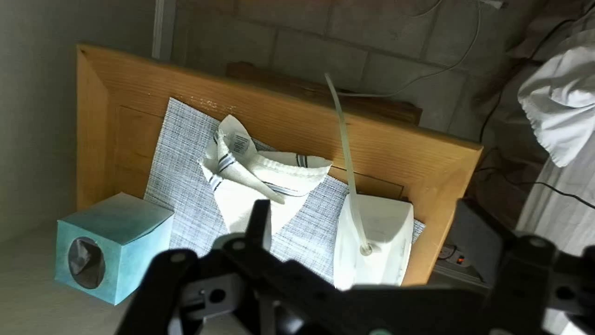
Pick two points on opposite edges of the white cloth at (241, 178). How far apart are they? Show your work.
True size: about 16.3 cm
Edge pixels: (202, 160), (301, 206)
Size in pixels = sqrt((301 - 202)^2 + (206 - 160)^2) = 109 px
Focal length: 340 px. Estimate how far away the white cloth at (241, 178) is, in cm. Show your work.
Distance from the camera = focal length * true size / size in pixels = 340 * 16.3 / 109 = 50.8 cm
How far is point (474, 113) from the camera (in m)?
1.069
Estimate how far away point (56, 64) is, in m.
0.817
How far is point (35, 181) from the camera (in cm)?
84.6
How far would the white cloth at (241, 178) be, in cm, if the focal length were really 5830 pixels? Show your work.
Distance from the camera = focal length * true size / size in pixels = 5830 * 16.3 / 109 = 871.8 cm
